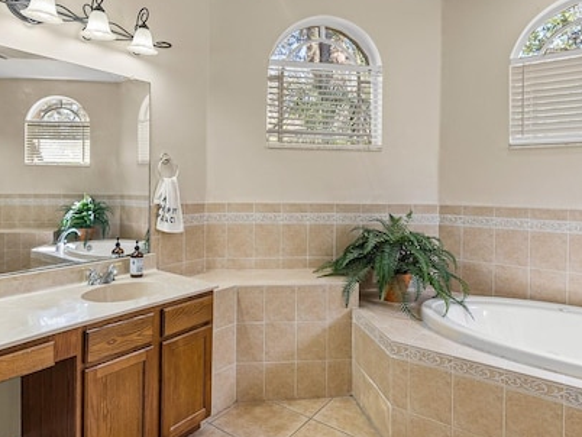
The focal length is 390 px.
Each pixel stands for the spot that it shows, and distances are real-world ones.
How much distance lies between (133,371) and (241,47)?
214 centimetres

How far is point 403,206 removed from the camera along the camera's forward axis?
3.01 metres

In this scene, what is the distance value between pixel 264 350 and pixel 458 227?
5.31ft

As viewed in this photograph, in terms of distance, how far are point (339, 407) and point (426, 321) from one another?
2.46 ft

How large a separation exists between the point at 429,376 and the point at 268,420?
3.04 feet

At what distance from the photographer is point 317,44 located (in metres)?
2.88

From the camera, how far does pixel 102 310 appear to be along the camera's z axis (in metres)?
1.57

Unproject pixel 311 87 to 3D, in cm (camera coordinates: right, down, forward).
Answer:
(14, -97, 288)

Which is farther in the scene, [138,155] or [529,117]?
[529,117]

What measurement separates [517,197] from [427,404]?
5.00 ft

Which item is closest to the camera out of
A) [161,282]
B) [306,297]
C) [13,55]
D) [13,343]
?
[13,343]

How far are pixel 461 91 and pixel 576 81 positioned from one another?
2.07 ft

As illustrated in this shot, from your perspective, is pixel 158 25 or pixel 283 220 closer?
pixel 158 25

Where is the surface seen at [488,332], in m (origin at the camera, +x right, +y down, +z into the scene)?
(1.19, 0.68, 2.67)

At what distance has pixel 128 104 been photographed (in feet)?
6.85

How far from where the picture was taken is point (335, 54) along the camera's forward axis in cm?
291

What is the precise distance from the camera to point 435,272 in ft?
8.26

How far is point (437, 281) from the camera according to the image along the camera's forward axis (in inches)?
98.2

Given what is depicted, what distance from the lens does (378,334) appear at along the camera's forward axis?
2289 mm

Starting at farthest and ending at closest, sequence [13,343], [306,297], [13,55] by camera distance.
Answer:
[306,297] > [13,55] > [13,343]

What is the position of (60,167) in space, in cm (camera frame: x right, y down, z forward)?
(-115, -26, 181)

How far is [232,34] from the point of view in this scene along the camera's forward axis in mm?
2640
